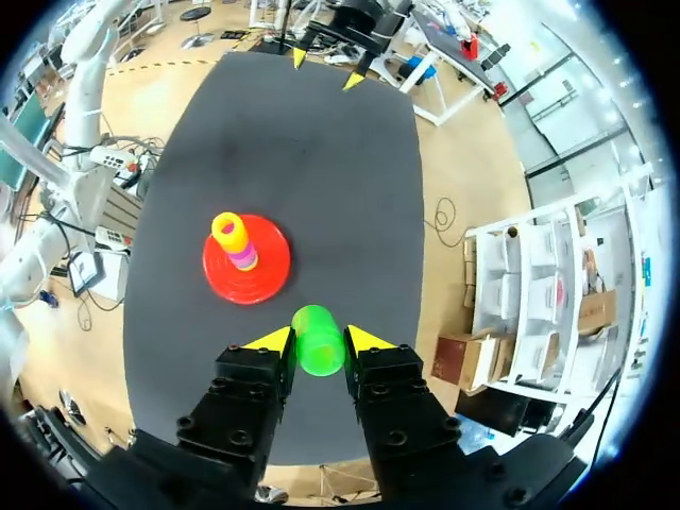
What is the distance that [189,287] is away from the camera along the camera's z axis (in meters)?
0.384

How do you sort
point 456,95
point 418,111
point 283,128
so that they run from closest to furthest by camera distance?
point 283,128 < point 418,111 < point 456,95

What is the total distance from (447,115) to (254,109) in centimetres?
182.5

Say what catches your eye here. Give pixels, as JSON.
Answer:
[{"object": "green cylinder", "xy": [318, 341]}]

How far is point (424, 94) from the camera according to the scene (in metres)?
1.648

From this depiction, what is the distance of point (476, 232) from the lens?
1.461 metres

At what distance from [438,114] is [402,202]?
1.785 metres

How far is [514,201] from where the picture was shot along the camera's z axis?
69.90 inches

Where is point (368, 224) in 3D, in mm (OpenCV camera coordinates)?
(91, -53, 497)

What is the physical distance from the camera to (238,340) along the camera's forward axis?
393 mm

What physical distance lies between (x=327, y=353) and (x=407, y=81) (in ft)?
6.094

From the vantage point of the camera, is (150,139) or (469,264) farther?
(469,264)

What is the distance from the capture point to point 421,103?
5.253ft

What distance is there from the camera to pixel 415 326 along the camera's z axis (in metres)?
0.493

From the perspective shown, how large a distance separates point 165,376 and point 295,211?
0.475m

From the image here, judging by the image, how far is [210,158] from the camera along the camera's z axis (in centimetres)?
42.7

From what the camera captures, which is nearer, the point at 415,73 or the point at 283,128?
the point at 283,128

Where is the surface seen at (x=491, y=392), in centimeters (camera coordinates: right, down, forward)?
(128.8, 113.7, 113.1)
